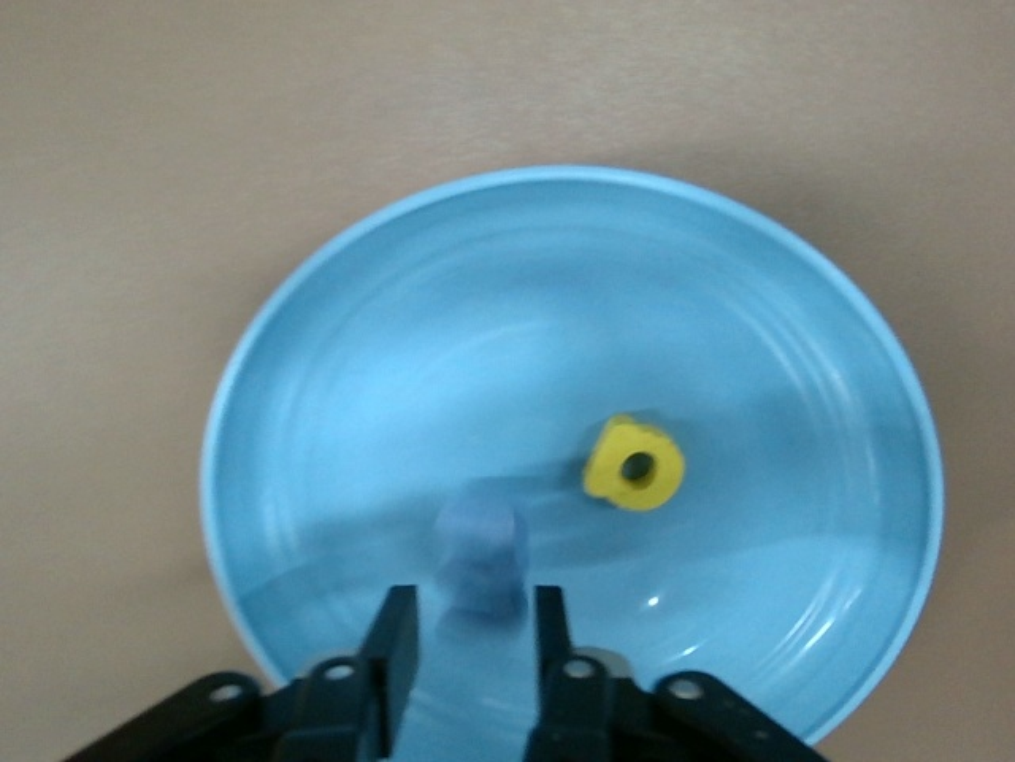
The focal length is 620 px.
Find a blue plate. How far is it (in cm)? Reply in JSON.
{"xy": [455, 345], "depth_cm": 17.0}
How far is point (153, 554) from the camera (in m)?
0.206
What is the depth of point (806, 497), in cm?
17.2
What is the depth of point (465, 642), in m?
0.190
